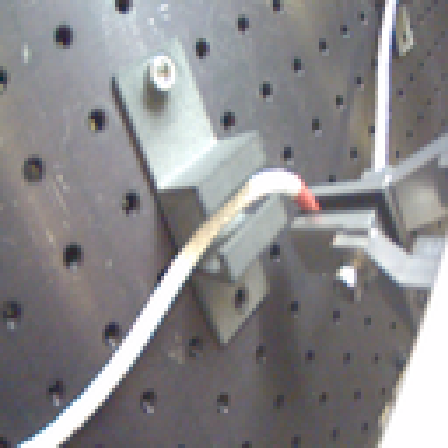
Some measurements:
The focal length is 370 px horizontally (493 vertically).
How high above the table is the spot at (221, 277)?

2.2 cm.

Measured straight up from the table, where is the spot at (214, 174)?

2.9 cm.

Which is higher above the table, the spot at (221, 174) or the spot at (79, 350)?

The spot at (221, 174).

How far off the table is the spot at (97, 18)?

0.0 cm.

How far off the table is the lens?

11.9 cm.

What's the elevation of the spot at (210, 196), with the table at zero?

2.8 cm.

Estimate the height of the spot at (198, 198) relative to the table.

2.7 cm.

